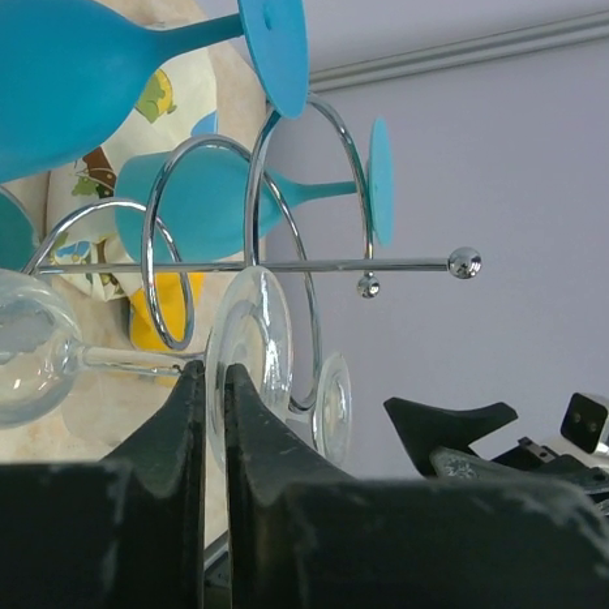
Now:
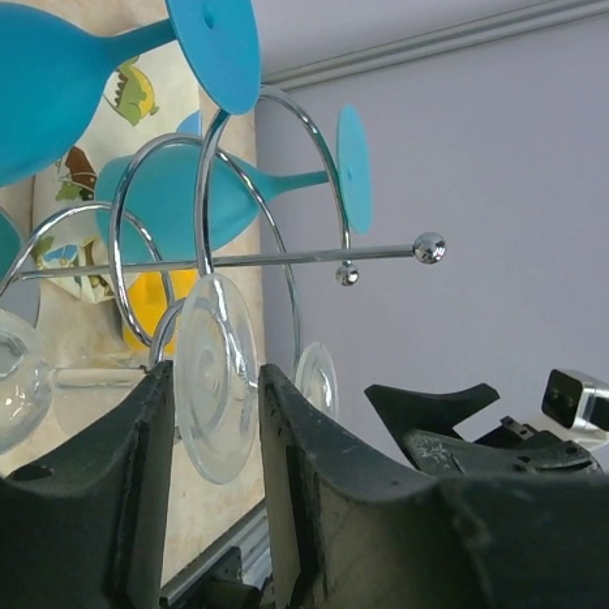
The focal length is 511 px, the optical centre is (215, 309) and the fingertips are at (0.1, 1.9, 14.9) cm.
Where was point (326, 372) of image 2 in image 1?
[342, 382]
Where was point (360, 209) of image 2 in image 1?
[384, 221]
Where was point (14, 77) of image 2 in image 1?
[57, 66]
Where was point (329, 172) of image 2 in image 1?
[358, 183]
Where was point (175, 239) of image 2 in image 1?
[194, 242]
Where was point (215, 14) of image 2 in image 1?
[272, 16]
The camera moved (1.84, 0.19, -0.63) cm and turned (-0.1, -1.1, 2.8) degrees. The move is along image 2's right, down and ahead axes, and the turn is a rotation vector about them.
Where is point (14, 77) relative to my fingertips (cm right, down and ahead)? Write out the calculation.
In image 1: (57, 66)
Lens distortion: small
With the camera's turn undone = (57, 66) rotated by (0.1, 1.1, -2.8) degrees = (56, 74)
Parallax in x = 56 - 14 = 42 px
Pixels from centre = 56 - 215 = -159 px
Depth = (focal length × move right - pixels from centre × move ahead) / parallax = (511 × 1.84 - (-159) × (-0.63)) / 42 = (940.24 - 100.17) / 42 = 840.07 / 42 = 20.0 cm
Right of the camera = (x - centre x) × depth / focal length = (14 - 215) × 20.0 / 511 = -7.9 cm
Down from the camera = (y - centre y) × depth / focal length = (77 - 309) × 20.0 / 511 = -9.1 cm
Offset = (right, down, depth) - fingertips = (-7.9, -9.1, 20.0) - (0.1, 1.9, 14.9) = (-8.0, -11.0, 5.1) cm
Is that point where the fingertips would close? no
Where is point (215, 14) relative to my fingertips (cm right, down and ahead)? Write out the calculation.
In image 1: (272, 16)
Lens distortion: small
With the camera's turn undone = (272, 16) rotated by (0.1, 1.1, -2.8) degrees = (268, 12)
Parallax in x = 268 - 215 = 53 px
Pixels from centre = 268 - 215 = 53 px
Depth = (focal length × move right - pixels from centre × move ahead) / parallax = (511 × 1.84 - 53 × (-0.63)) / 53 = (940.24 - (-33.39)) / 53 = 973.63 / 53 = 18.4 cm
Right of the camera = (x - centre x) × depth / focal length = (215 - 215) × 18.4 / 511 = 0.0 cm
Down from the camera = (y - centre y) × depth / focal length = (14 - 309) × 18.4 / 511 = -10.6 cm
Offset = (right, down, depth) - fingertips = (0.0, -10.6, 18.4) - (0.1, 1.9, 14.9) = (-0.1, -12.5, 3.5) cm
Is that point where the fingertips would close? no
